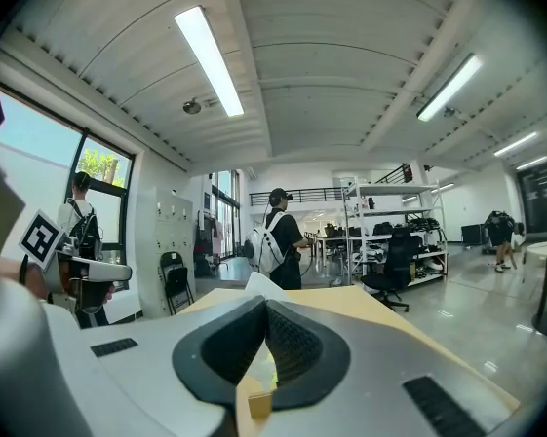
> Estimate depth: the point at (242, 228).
5.65 m.
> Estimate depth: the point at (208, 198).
3.70 m.
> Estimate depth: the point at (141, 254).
1.60 m.
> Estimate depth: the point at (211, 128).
2.04 m.
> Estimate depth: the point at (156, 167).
2.09 m.
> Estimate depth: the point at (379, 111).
1.67 m.
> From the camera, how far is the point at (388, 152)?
2.59 m.
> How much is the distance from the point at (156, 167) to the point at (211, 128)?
1.16 m.
